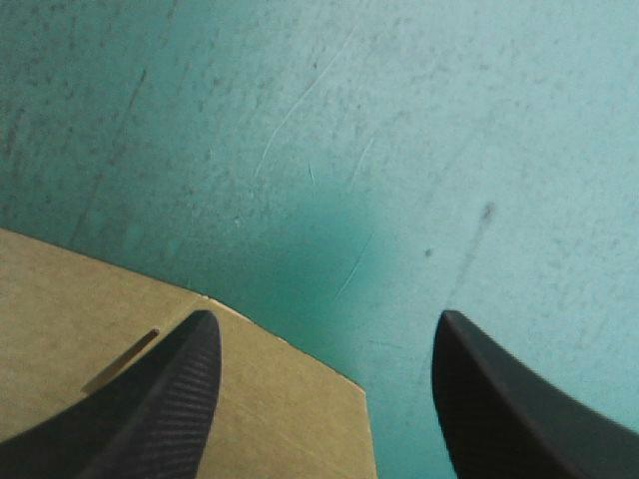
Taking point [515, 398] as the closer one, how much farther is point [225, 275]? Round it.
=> 0.18m
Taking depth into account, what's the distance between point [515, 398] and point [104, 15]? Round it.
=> 0.26m
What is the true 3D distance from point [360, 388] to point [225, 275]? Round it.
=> 0.09m
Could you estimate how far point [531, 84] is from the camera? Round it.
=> 0.25m
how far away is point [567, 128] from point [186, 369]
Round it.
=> 0.23m
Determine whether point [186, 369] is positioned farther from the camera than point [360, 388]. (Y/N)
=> N
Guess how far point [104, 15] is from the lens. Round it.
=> 0.26m
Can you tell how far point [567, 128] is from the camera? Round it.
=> 0.26m
